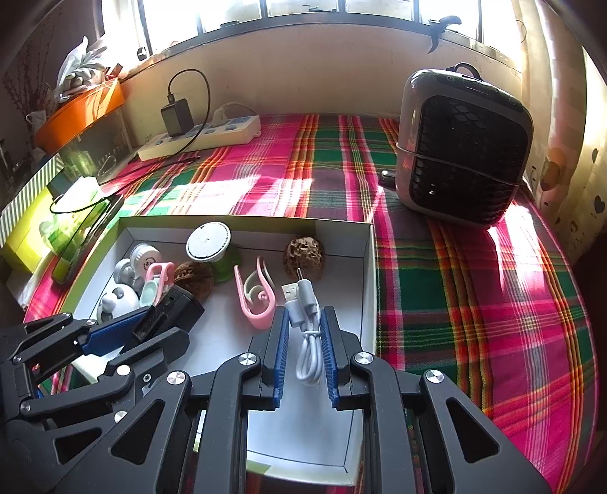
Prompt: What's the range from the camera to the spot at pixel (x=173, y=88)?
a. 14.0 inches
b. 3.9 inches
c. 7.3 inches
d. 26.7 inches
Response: a

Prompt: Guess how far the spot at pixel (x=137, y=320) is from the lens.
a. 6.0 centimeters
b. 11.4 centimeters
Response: b

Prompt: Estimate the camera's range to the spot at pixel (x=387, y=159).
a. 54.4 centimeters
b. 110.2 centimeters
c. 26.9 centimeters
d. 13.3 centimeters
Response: c

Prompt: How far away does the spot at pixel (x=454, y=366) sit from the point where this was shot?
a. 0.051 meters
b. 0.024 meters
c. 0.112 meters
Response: c

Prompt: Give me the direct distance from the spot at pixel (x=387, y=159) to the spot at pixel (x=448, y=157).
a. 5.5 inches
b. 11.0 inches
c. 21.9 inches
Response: a

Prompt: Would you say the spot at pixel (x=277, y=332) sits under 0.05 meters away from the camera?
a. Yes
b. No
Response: b

